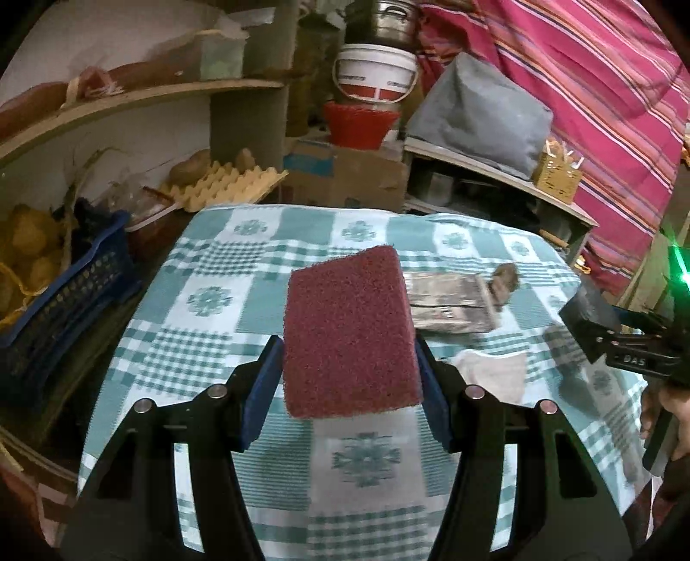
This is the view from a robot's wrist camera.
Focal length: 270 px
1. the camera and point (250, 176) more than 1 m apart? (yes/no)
no
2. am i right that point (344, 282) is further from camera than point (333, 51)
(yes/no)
no
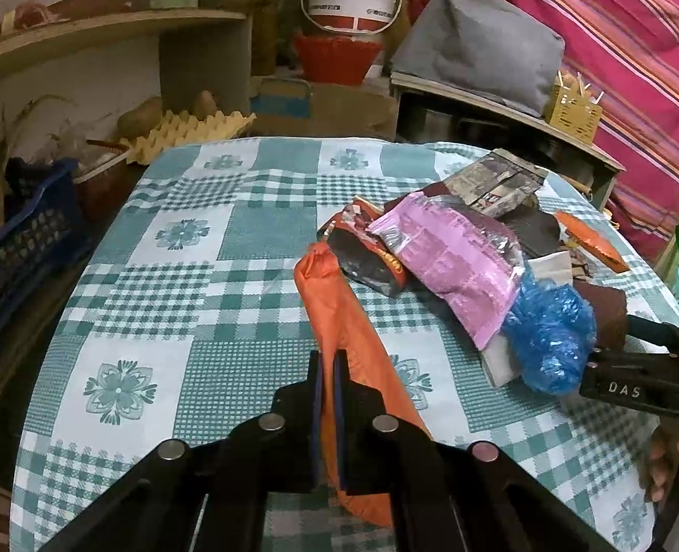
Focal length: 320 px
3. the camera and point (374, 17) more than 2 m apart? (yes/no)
no
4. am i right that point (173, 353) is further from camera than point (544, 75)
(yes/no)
no
